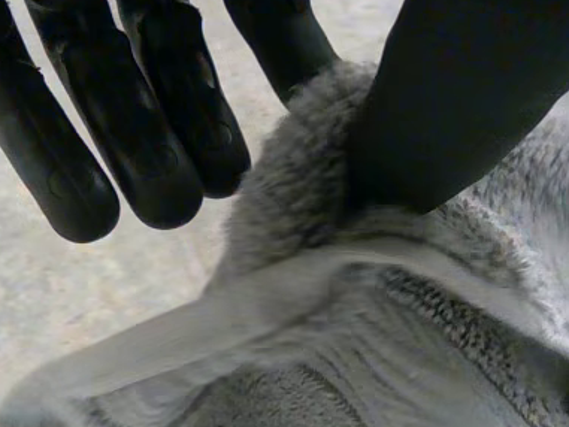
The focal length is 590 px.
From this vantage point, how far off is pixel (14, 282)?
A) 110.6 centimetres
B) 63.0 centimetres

B) 63.0 centimetres

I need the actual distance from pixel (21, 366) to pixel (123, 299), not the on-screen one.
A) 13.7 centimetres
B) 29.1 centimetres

A) 13.7 centimetres

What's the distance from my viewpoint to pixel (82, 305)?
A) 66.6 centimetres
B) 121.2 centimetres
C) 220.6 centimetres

A) 66.6 centimetres

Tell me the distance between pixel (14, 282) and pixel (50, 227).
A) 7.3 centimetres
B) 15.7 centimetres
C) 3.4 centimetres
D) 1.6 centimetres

A) 7.3 centimetres

